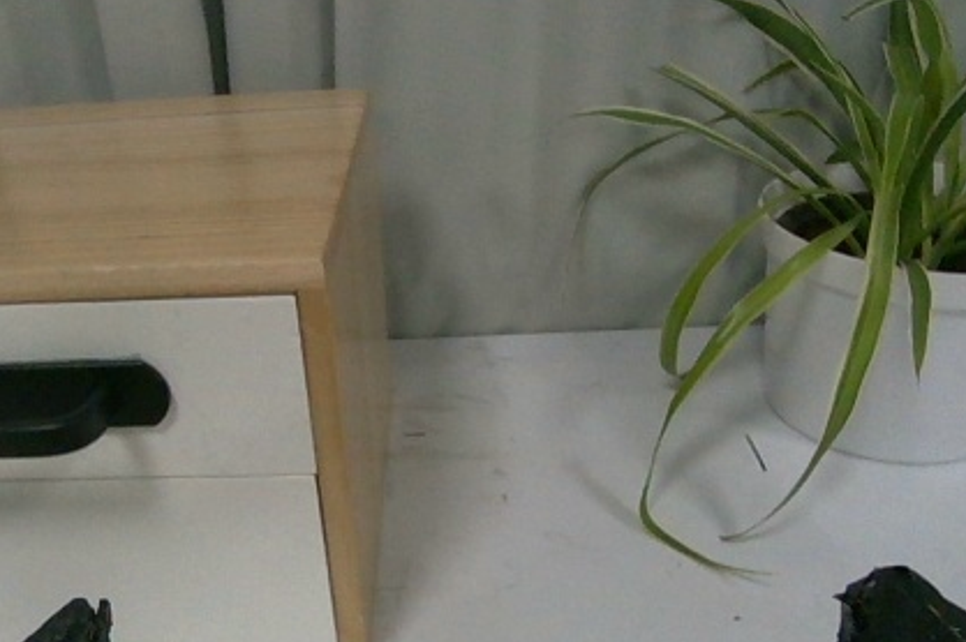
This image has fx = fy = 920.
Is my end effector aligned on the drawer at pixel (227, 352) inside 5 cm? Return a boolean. False
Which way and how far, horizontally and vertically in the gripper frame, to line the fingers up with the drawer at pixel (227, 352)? Left by 5.9 cm, then down by 8.3 cm
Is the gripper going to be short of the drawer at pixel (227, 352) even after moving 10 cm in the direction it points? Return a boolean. True
